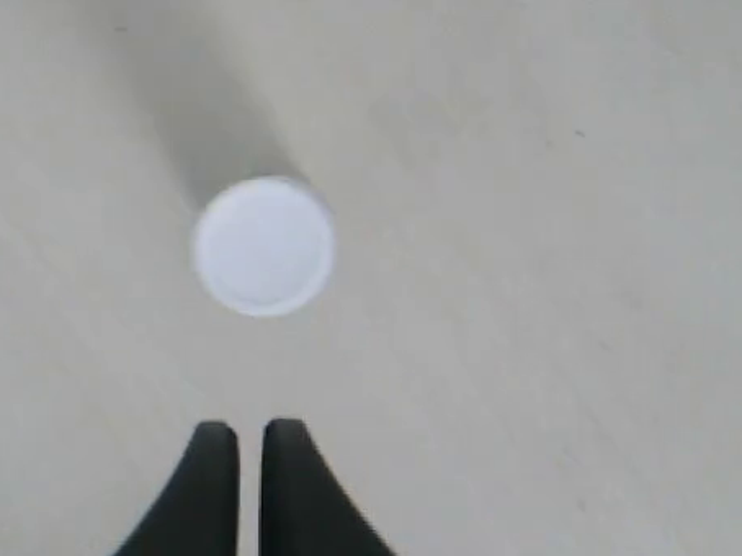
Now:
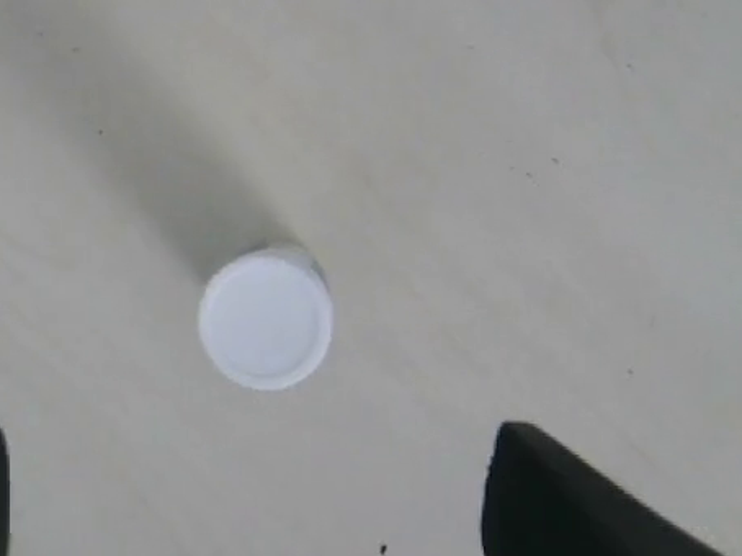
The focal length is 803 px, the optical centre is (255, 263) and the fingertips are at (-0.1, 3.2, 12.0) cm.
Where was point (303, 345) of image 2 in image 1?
[298, 278]
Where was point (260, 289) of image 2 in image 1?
[269, 214]
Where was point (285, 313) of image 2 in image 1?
[290, 242]
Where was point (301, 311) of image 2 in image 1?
[307, 243]
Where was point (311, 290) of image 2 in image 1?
[321, 223]
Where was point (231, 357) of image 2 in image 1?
[221, 276]
